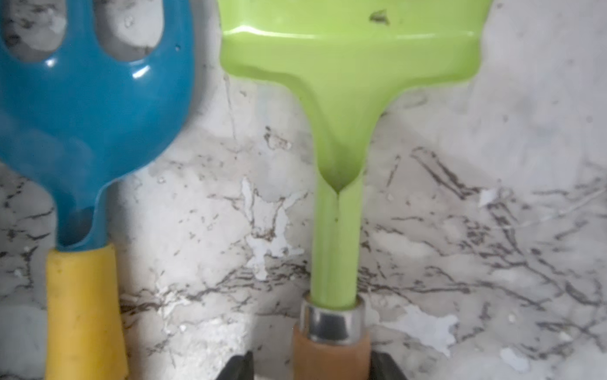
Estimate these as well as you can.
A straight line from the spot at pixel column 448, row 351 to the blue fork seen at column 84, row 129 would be 13.1 cm long.
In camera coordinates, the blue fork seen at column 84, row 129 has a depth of 8.9 cm.
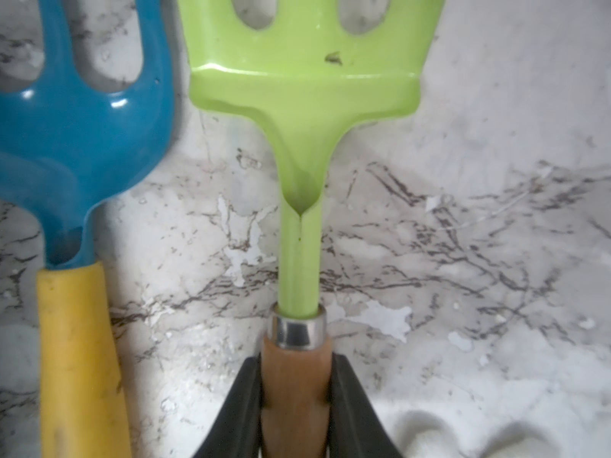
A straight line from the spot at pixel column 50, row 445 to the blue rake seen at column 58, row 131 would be 9.2 cm long.
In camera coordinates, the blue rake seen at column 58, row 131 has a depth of 7.7 cm.
